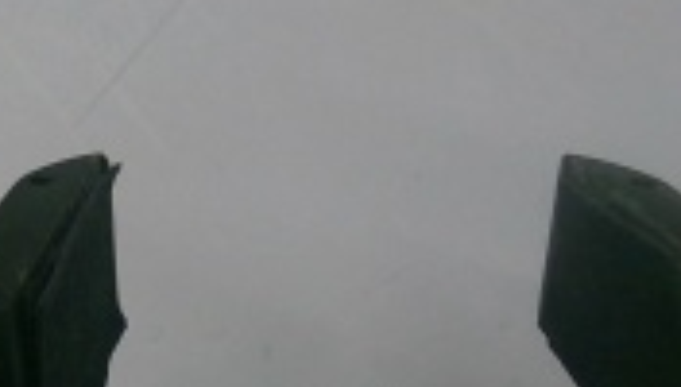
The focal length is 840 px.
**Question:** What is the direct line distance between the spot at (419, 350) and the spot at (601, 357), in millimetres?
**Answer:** About 70 millimetres apart.

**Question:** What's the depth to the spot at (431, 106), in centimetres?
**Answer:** The depth is 20.0 centimetres.

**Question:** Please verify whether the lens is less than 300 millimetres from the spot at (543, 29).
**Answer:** Yes.

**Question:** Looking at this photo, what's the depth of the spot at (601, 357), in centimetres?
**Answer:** It's 9.2 centimetres away.

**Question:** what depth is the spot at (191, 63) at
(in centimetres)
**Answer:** Estimated at 21.9 centimetres.

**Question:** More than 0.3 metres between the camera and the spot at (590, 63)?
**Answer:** No.

